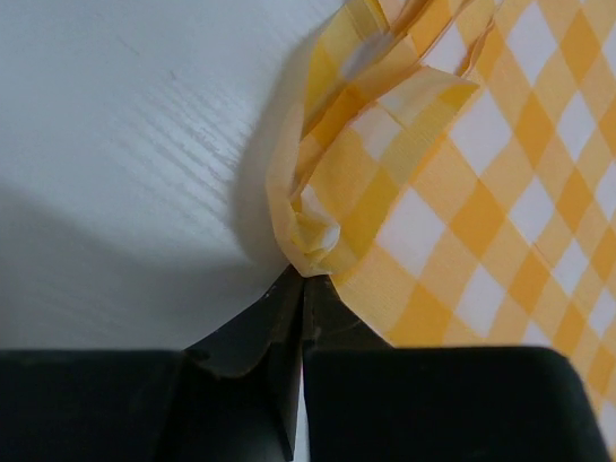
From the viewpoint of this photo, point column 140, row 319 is thirteen centimetres away.
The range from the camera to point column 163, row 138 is thirteen centimetres.
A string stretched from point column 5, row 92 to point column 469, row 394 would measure twelve centimetres.
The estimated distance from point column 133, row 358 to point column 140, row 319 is ten centimetres.
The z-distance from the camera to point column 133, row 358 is three centimetres.
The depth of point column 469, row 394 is three centimetres.
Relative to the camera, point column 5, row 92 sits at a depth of eleven centimetres.
